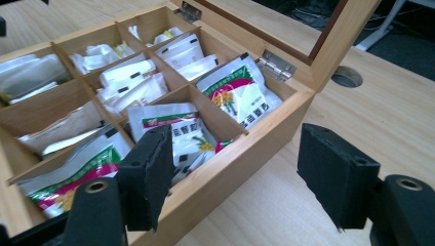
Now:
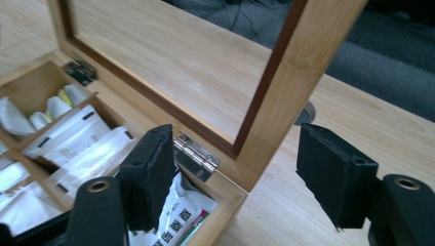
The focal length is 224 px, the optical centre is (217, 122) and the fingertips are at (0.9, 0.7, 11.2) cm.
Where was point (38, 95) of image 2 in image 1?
[150, 32]
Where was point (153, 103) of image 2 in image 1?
[246, 30]
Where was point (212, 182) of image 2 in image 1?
[290, 82]
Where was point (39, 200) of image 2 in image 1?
[159, 87]
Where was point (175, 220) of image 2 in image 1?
[258, 108]
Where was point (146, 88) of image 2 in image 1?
[240, 21]
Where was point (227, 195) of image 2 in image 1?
[300, 90]
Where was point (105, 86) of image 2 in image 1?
[205, 23]
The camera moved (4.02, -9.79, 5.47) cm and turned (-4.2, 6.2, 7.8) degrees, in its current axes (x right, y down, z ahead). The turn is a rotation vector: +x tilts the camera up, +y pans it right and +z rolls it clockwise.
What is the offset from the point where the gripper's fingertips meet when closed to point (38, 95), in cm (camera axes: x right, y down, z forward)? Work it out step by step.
Match in image 1: (150, 32)
Lens distortion: small
With the camera's turn undone = (150, 32) rotated by (4.2, -6.2, -7.8) degrees = (106, 20)
Disparity in y = 20 - 95 = -75 px
Pixels from centre = 20 - 122 = -102 px
Depth = (focal length * move down - pixels from centre * move ahead) / disparity = (224 * (-9.79) - (-102) * 5.47) / (-75) = (-2192.96 - (-557.94)) / (-75) = -1635.02 / (-75) = 21.8 cm
Right of the camera ~ -17.6 cm
Down from the camera ~ -2.7 cm
From the fingertips = (right, down, depth) - fingertips = (-17.6, -2.7, 21.8) - (0.9, 0.7, 11.2) = (-18.5, -3.4, 10.6) cm
Between the fingers? no
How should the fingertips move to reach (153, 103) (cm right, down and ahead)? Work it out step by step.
Match in image 1: (246, 30)
Lens distortion: small
With the camera's turn undone = (246, 30) rotated by (4.2, -6.2, -7.8) degrees = (208, 9)
Disparity in y = 9 - 103 = -94 px
Pixels from centre = 9 - 122 = -113 px
Depth = (focal length * move down - pixels from centre * move ahead) / disparity = (224 * (-9.79) - (-113) * 5.47) / (-94) = (-2192.96 - (-618.11)) / (-94) = -1574.85 / (-94) = 16.8 cm
Right of the camera = (x - centre x) * depth / focal length = (153 - 217) * 16.8 / 224 = -4.8 cm
Down from the camera = (y - centre y) * depth / focal length = (103 - 122) * 16.8 / 224 = -1.4 cm
From the fingertips = (right, down, depth) - fingertips = (-4.8, -1.4, 16.8) - (0.9, 0.7, 11.2) = (-5.7, -2.1, 5.6) cm
Between the fingers? no
